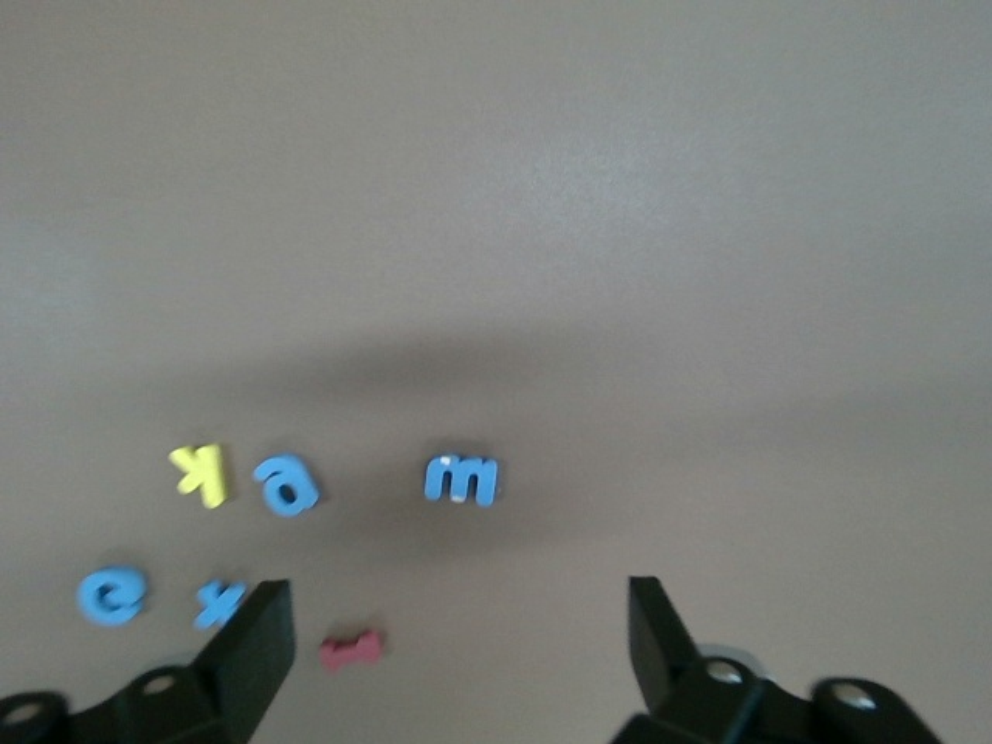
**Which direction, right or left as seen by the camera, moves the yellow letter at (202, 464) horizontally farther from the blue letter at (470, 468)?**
left

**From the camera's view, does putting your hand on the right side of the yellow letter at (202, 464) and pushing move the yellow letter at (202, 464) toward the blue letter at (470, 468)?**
no

